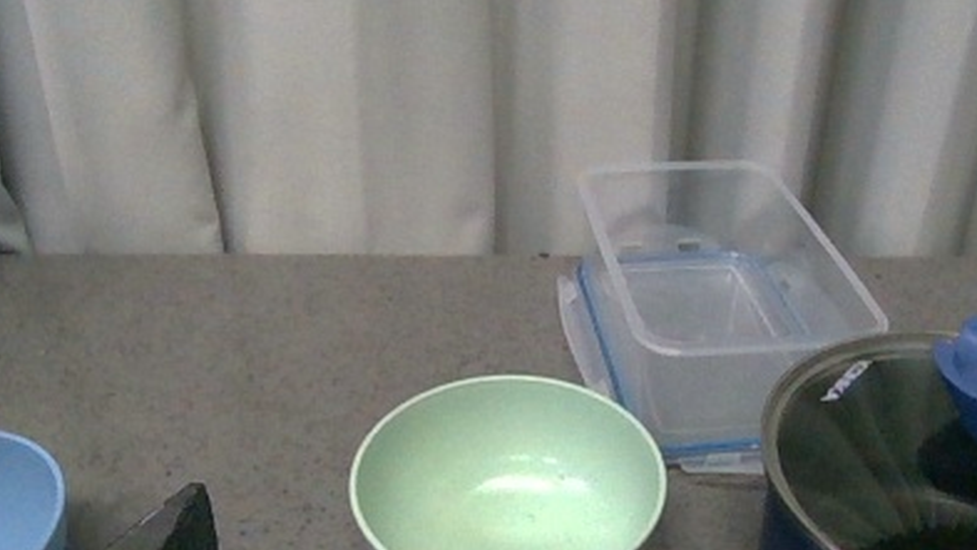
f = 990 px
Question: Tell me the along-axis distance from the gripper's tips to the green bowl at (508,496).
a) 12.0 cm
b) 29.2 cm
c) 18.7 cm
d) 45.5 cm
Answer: b

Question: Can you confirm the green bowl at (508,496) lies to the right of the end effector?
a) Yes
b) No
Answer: b

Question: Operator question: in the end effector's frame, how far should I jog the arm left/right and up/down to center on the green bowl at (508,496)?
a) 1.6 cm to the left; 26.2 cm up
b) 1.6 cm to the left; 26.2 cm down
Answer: b

